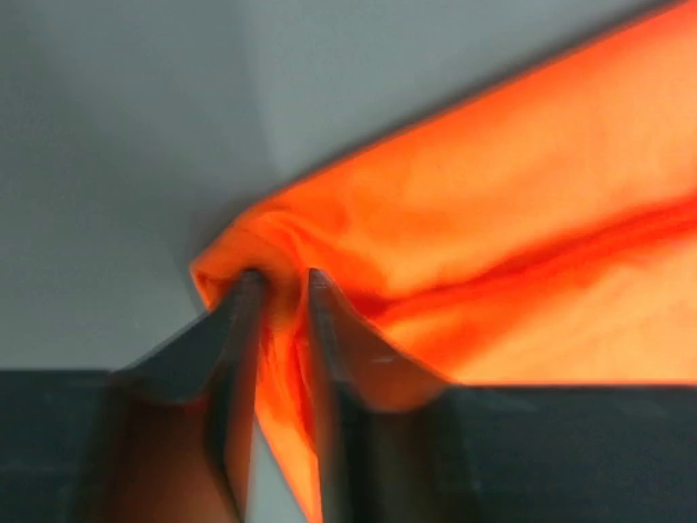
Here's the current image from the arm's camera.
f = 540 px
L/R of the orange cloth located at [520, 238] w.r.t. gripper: Right.
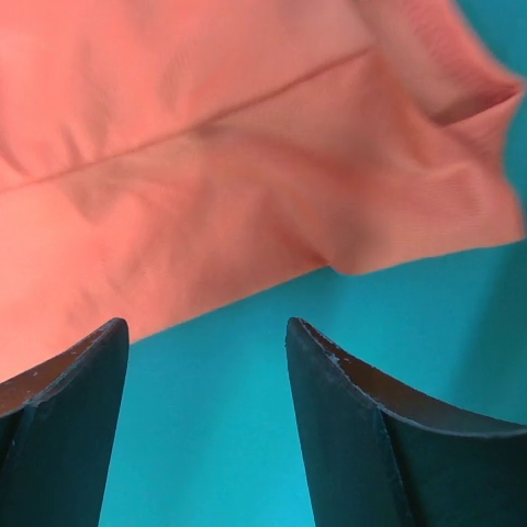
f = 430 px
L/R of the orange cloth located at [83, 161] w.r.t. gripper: Left.
